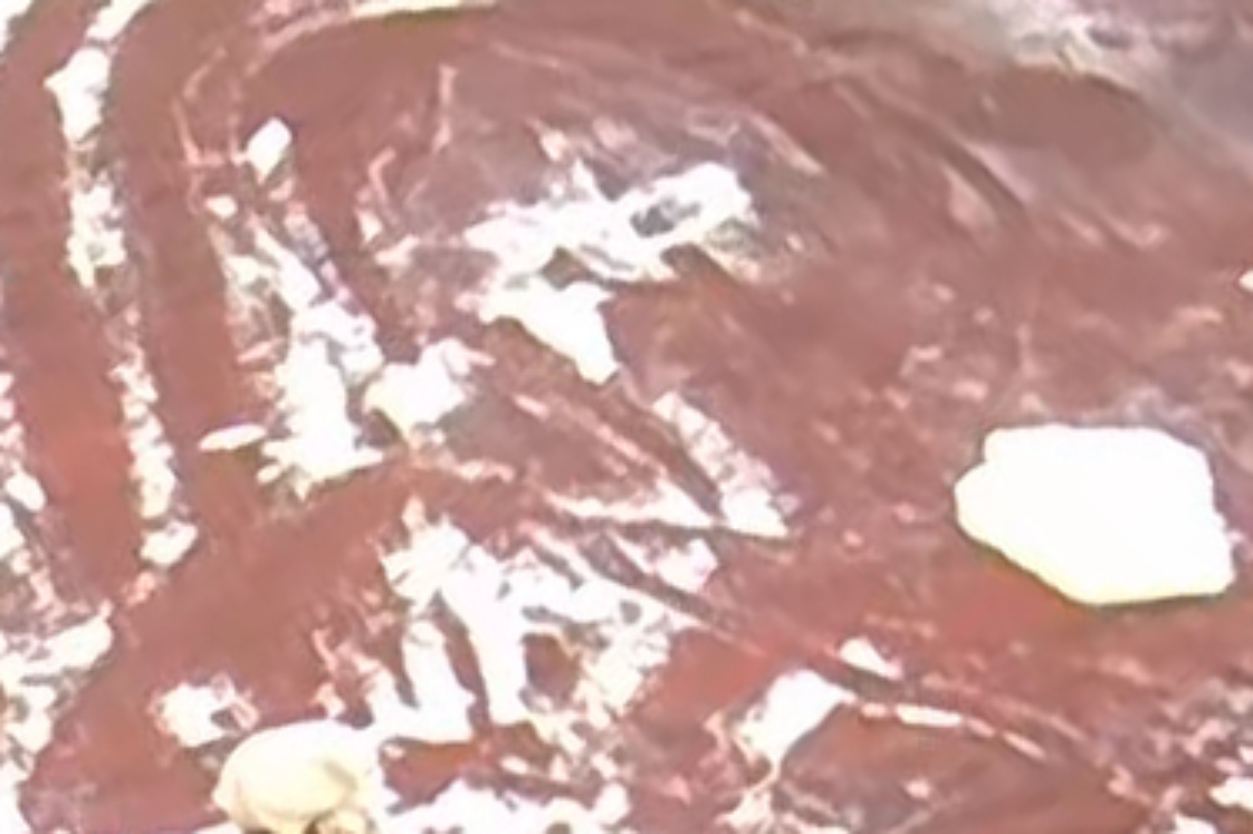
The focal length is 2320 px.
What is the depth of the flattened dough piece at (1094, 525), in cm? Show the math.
Edges: (956, 518), (1224, 518)
True span ~ 5.6 cm
Span in the image = 1224 - 956 = 268 px
Distance from the camera = focal length * true span / span in the image = 2320 * 5.6 / 268 = 48.5 cm
